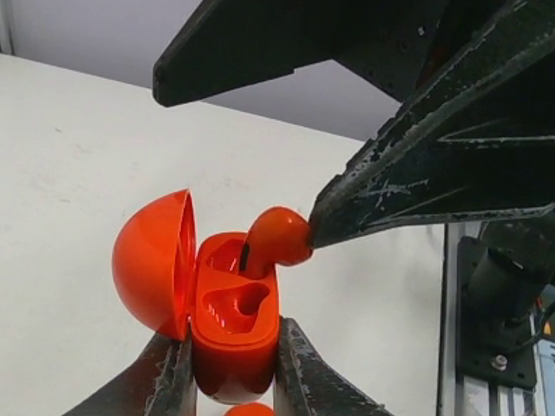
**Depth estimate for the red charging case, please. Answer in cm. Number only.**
12.2

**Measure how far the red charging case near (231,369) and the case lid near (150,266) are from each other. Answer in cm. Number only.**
2.9

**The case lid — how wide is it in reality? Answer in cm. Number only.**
2.0

